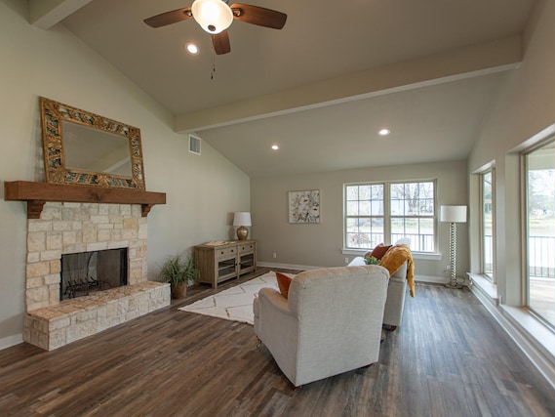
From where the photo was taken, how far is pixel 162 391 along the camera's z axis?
2.09m

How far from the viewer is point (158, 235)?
4.51 meters

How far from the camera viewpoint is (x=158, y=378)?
7.39ft

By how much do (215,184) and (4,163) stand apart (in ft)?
11.5

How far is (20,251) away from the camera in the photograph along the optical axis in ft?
9.24

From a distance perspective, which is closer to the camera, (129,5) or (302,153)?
(129,5)

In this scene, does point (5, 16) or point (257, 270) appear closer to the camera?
point (5, 16)

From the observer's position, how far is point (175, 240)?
4853 millimetres

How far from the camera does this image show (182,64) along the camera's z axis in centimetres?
363

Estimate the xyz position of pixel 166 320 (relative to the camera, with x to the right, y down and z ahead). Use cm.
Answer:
(-141, 142, 345)

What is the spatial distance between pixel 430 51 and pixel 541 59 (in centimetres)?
94

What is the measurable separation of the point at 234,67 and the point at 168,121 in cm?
176

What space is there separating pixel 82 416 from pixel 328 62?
3990 millimetres

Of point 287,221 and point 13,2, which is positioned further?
point 287,221

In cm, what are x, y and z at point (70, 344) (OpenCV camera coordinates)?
(-215, 141, 278)

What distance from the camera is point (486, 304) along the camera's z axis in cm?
403

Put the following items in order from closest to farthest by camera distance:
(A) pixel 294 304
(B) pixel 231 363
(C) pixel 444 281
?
(A) pixel 294 304 < (B) pixel 231 363 < (C) pixel 444 281

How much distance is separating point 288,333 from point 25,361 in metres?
2.45

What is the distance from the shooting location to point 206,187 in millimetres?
5652

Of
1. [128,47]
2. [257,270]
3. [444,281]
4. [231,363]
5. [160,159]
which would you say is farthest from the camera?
[257,270]

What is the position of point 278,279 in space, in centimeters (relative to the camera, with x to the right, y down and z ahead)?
(0, 63, 247)

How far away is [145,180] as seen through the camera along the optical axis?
167 inches

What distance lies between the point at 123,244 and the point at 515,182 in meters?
5.02
